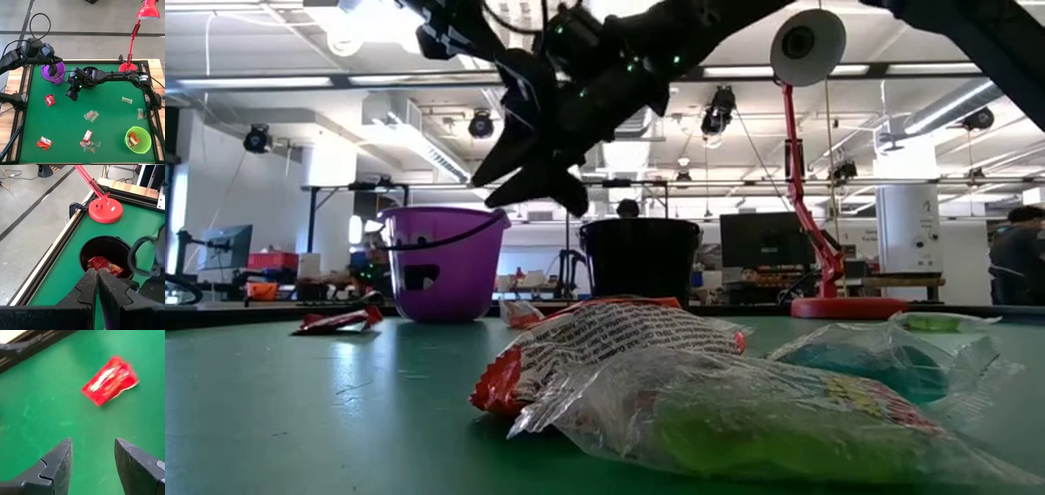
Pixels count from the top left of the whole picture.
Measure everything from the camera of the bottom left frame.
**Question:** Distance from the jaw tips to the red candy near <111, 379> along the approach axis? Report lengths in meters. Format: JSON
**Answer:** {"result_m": 0.166}

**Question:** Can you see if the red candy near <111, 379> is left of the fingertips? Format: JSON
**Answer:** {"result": false}

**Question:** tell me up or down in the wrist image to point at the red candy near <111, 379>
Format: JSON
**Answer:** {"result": "up"}

